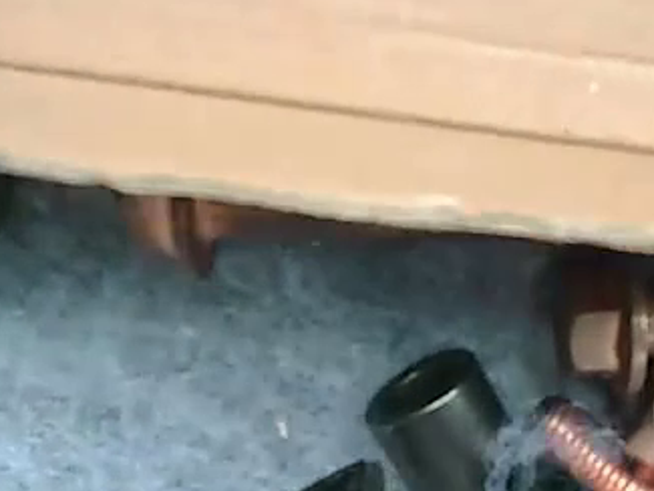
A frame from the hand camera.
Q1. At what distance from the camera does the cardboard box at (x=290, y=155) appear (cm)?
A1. approximately 9.0 centimeters

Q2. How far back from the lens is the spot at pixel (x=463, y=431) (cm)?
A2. approximately 11.1 centimeters

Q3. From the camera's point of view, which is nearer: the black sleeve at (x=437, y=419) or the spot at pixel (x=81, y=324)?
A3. the black sleeve at (x=437, y=419)

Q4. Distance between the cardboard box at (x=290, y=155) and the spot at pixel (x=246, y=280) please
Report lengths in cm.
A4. approximately 4.4 centimeters

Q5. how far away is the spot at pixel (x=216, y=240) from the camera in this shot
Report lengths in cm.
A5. approximately 13.0 centimeters

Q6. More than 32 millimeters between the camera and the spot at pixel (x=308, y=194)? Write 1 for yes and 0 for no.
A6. 1

